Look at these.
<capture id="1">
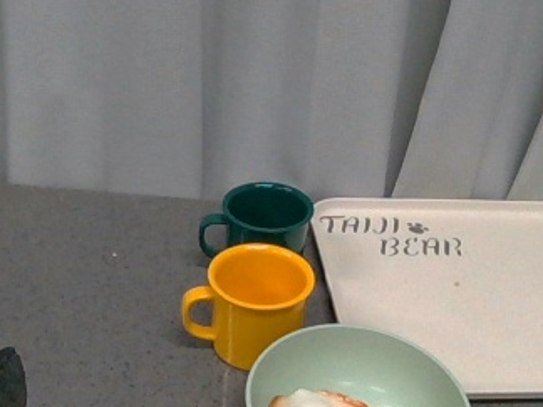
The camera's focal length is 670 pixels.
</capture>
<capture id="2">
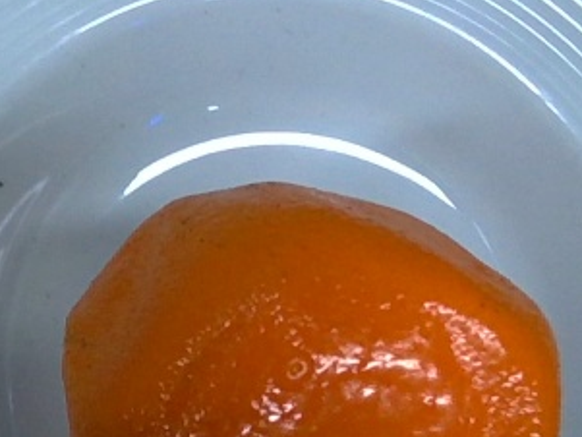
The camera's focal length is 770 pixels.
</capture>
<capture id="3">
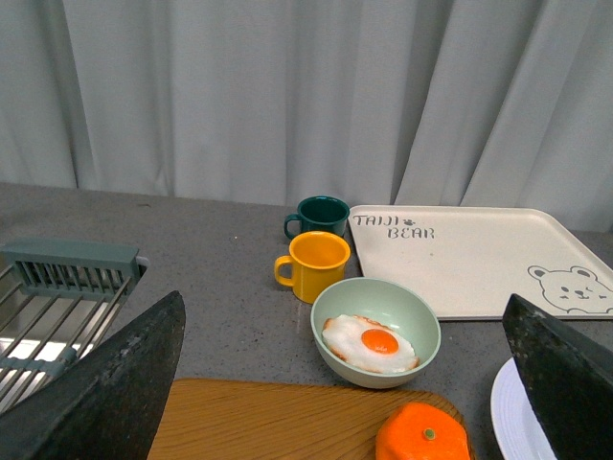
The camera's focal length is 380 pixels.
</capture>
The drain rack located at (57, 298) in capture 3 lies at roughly 56.8 centimeters from the camera.
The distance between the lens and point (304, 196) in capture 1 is 58.0 centimeters.
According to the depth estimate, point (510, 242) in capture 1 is 67.7 centimeters from the camera.
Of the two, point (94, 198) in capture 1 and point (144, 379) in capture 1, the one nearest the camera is point (144, 379) in capture 1.
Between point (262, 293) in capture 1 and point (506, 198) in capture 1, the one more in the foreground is point (262, 293) in capture 1.
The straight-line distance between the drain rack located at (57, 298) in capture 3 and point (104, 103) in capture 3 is 31.4 centimeters.
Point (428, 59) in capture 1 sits 64.1 centimeters from the camera.
